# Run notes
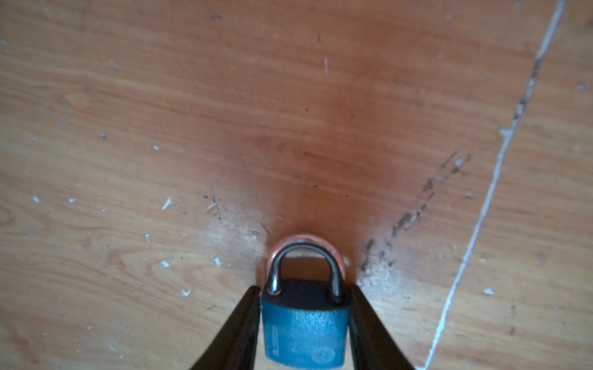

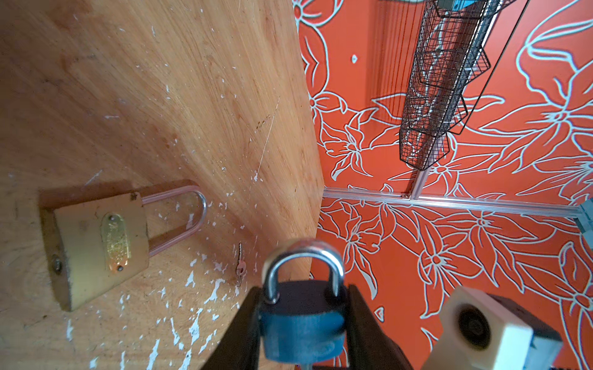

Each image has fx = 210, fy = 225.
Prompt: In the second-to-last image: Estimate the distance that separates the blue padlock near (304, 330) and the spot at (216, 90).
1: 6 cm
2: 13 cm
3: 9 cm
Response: 3: 9 cm

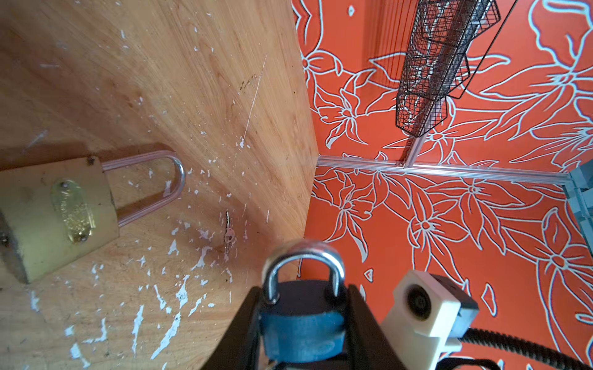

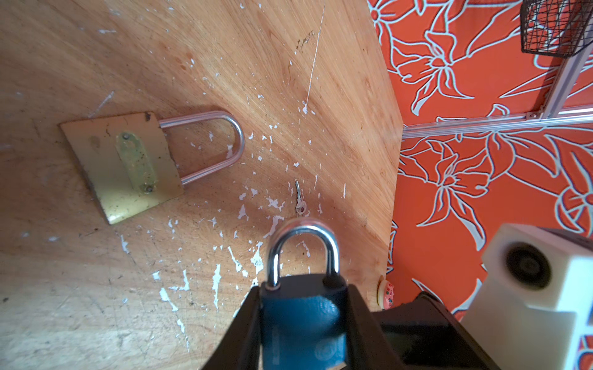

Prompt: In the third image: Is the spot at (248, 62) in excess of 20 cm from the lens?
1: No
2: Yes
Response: 2: Yes

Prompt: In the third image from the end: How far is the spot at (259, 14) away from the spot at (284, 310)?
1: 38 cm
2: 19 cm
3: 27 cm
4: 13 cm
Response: 1: 38 cm

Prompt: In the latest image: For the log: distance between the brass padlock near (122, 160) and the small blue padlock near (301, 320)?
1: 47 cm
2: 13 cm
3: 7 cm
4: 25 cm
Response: 2: 13 cm

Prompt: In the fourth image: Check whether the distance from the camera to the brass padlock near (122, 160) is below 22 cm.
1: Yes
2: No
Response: 1: Yes

